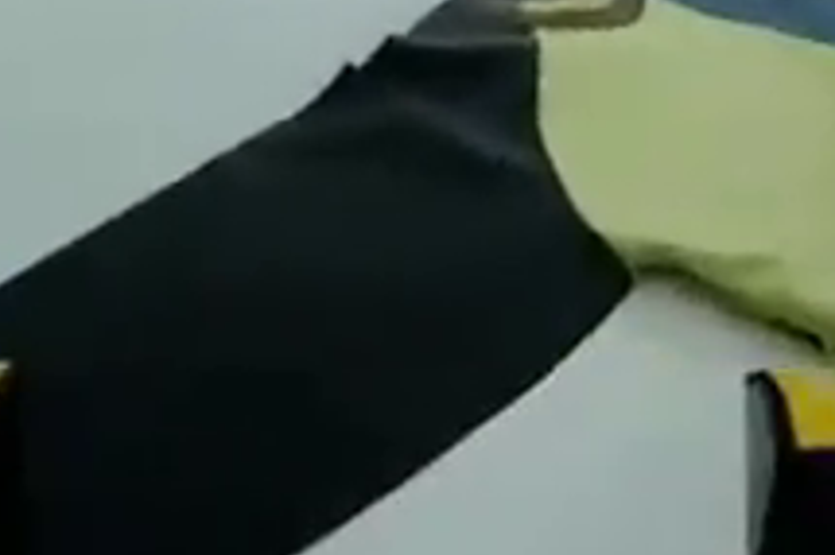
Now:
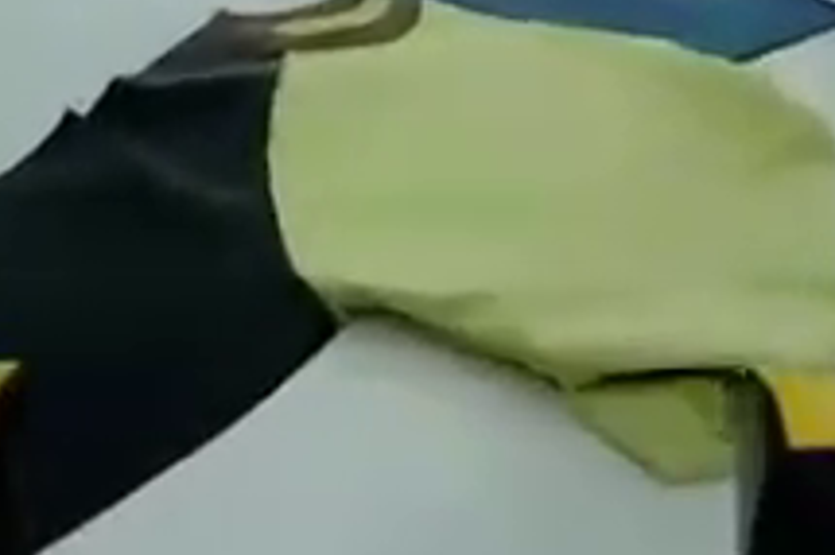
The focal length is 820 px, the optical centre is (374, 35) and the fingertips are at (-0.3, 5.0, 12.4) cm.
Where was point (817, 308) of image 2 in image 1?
out of view
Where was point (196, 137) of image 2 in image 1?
[470, 99]
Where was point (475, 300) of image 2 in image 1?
[761, 261]
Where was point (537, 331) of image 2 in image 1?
[812, 292]
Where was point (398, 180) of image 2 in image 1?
[661, 153]
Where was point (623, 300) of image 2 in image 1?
out of view
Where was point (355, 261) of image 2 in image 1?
[652, 221]
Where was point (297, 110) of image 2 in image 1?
[559, 82]
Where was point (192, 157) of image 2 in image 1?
[472, 116]
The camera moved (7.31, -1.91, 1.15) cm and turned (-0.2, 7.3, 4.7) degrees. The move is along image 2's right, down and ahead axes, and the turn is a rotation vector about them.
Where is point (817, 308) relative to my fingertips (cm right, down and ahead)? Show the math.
Match in image 1: out of view, so can't triangulate
Estimated depth ≈ 28.0 cm
Right of the camera ≈ 17.7 cm
Down from the camera ≈ 10.9 cm
Offset = (right, down, depth) − fingertips = (17.7, 10.9, 28.0) − (-0.3, 5.0, 12.4) = (18.0, 5.9, 15.6) cm
Would closing now pinch that exact spot? no
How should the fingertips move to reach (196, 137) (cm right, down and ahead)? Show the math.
Match in image 1: (470, 99)
Lens distortion: small
Without the rotation = (470, 99) rotated by (0.2, -7.3, -4.7) degrees = (370, 92)
Parallax in x = 370 − 196 = 174 px
Pixels from centre = 370 − 374 = -4 px
Depth = (focal length × move right − pixels from centre × move ahead) ÷ parallax = (820 × 7.31 − (-4) × 1.15) ÷ 174 = (5994.2 − (-4.6)) ÷ 174 = 5998.8 ÷ 174 = 34.5 cm
Right of the camera ≈ -7.7 cm
Down from the camera ≈ 4.4 cm
Offset = (right, down, depth) − fingertips = (-7.7, 4.4, 34.5) − (-0.3, 5.0, 12.4) = (-7.4, -0.6, 22.1) cm
Would closing now pinch that exact spot? no
